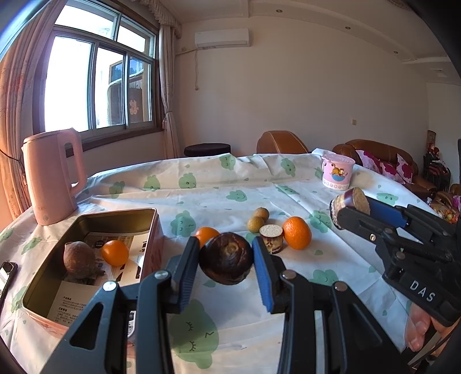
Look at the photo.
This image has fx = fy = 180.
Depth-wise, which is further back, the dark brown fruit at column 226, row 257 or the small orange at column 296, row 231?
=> The small orange
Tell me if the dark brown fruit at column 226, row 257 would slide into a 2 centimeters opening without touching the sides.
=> No
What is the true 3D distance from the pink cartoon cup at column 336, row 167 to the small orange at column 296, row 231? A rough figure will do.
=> ~30 centimeters
